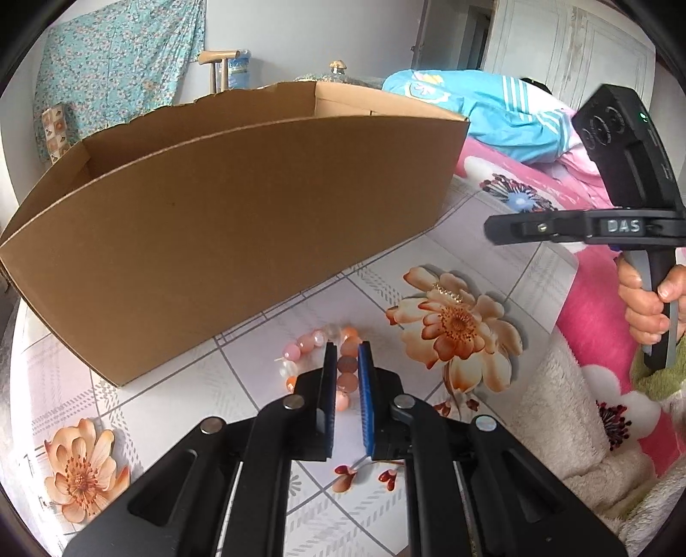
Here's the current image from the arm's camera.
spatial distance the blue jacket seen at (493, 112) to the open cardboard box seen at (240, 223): 68.9 cm
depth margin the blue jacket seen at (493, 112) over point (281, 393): 33.8 cm
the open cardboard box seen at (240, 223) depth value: 10.4 cm
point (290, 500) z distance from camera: 9.0 cm
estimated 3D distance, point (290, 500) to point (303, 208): 14.0 cm
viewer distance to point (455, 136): 16.0 cm
